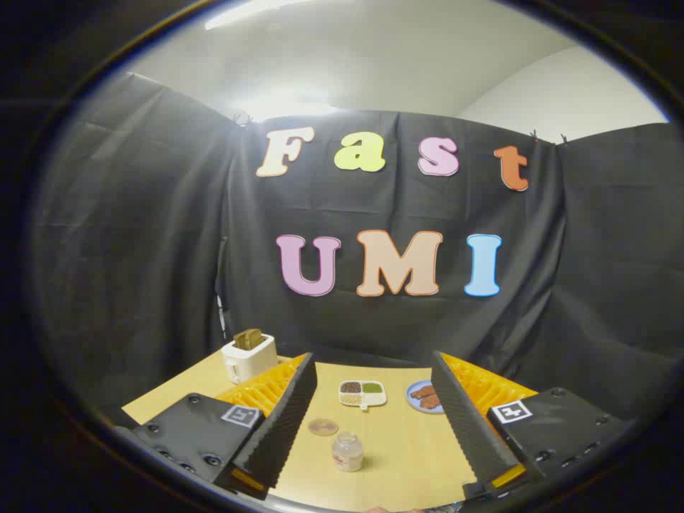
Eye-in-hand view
Q: Estimate how far point (410, 286) lies from the white toaster @ (248, 358) in the physical scene. Use mm.
A: 694 mm
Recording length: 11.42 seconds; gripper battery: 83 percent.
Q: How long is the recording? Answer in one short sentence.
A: The recording is 11.42 seconds long.
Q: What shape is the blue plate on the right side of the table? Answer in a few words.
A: Round
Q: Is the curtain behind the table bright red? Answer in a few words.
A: No, it's black.
Q: I need to know: is the white toaster @ (248, 358) over 500 mm from the camera?
A: Yes
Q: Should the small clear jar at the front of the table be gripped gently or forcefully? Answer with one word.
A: Gently
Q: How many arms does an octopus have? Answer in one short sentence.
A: An octopus has eight arms.
